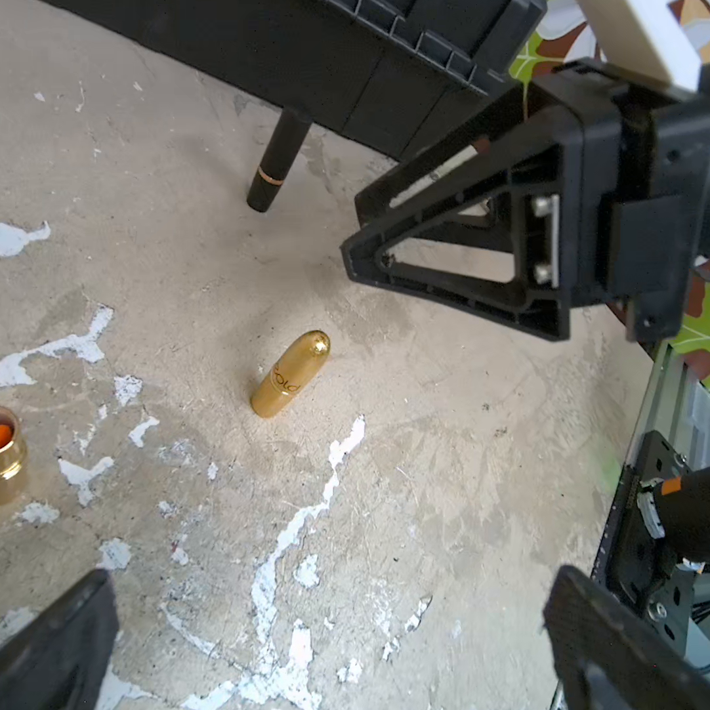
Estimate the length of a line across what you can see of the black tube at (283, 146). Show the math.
Actual span: about 7.5 cm
Edges: (256, 210), (299, 111)
Span in pixels = sqrt((299 - 256)^2 + (210 - 111)^2) = 108 px
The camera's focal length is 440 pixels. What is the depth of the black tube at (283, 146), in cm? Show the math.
Distance from the camera = focal length * actual span / span in pixels = 440 * 7.5 / 108 = 30.6 cm
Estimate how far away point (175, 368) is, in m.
0.244
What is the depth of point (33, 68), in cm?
29.3
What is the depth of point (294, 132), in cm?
28.8
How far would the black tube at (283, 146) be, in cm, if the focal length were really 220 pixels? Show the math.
Distance from the camera = focal length * actual span / span in pixels = 220 * 7.5 / 108 = 15.3 cm
